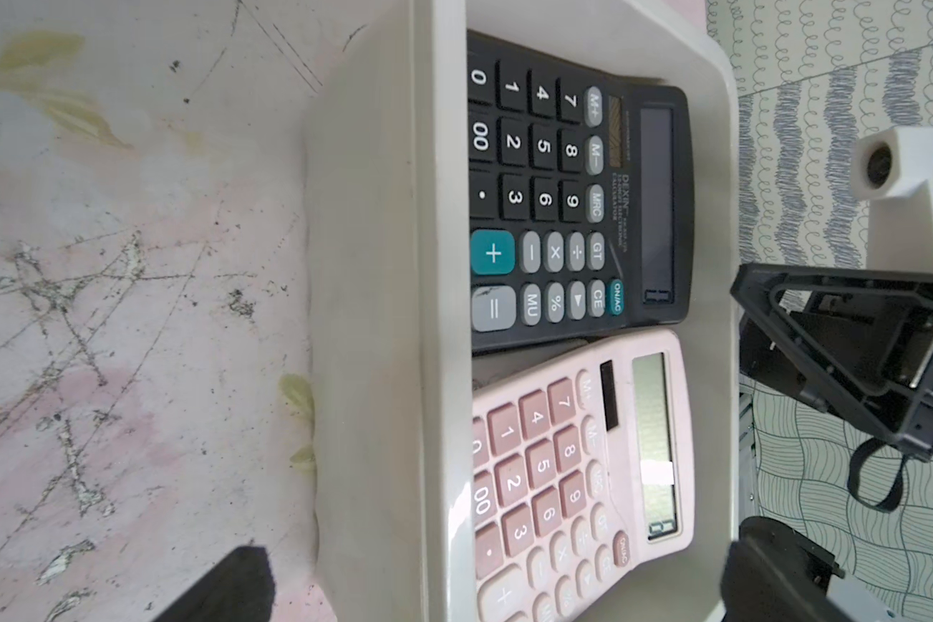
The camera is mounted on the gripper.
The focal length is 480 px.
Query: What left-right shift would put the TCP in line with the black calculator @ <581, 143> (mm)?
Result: right: 39
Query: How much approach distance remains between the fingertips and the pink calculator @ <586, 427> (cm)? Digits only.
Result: 13.7
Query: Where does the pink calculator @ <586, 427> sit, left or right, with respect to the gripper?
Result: right
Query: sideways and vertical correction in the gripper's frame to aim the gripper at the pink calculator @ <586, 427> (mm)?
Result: right: 47, down: 84
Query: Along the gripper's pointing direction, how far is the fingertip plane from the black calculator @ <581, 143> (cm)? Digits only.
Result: 17.2
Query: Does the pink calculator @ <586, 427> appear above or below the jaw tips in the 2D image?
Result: above
